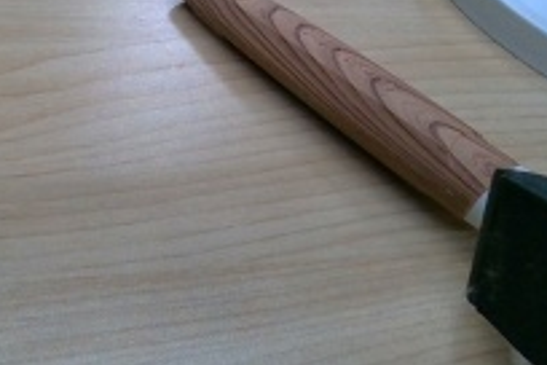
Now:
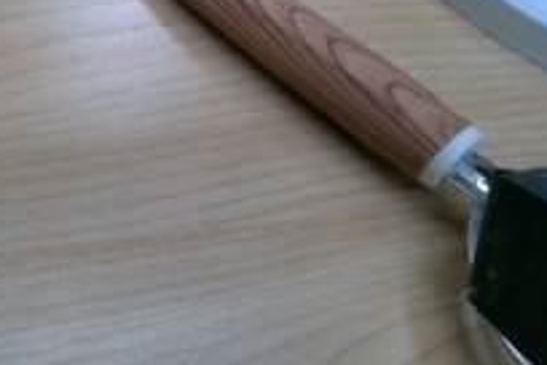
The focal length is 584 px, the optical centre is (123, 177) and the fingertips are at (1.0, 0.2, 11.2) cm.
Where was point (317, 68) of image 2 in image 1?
[360, 106]
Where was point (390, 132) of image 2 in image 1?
[433, 171]
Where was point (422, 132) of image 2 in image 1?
[467, 172]
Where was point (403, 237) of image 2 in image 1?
[448, 277]
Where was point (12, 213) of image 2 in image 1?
[57, 243]
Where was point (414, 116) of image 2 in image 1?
[458, 155]
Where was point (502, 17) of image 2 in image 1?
out of view
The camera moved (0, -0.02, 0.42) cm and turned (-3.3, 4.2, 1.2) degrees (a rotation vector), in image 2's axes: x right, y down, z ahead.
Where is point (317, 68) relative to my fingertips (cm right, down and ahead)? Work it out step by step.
Same point in image 1: (360, 106)
Lens distortion: small
With the camera's turn undone = (360, 106) rotated by (3.3, -4.2, -1.2) degrees = (311, 69)
Parallax in x = 311 − 317 = -6 px, too small to triangulate
Depth ≈ 15.3 cm
Right of the camera = (x − centre x) × depth / focal length = (317 − 123) × 15.3 / 584 = 5.1 cm
Down from the camera = (y − centre y) × depth / focal length = (68 − 177) × 15.3 / 584 = -2.9 cm
Offset = (right, down, depth) − fingertips = (5.1, -2.9, 15.3) − (1.0, 0.2, 11.2) = (4.1, -3.1, 4.1) cm
Is that point where the fingertips would close? no
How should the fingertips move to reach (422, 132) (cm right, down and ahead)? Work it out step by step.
Same point in image 1: (467, 172)
Lens distortion: small, but the point shifts too little to triangulate reliably
Depth ≈ 13.8 cm
Right of the camera = (x − centre x) × depth / focal length = (422 − 123) × 13.8 / 584 = 7.1 cm
Down from the camera = (y − centre y) × depth / focal length = (132 − 177) × 13.8 / 584 = -1.1 cm
Offset = (right, down, depth) − fingertips = (7.1, -1.1, 13.8) − (1.0, 0.2, 11.2) = (6.1, -1.3, 2.6) cm
Is that point where the fingertips would close? no
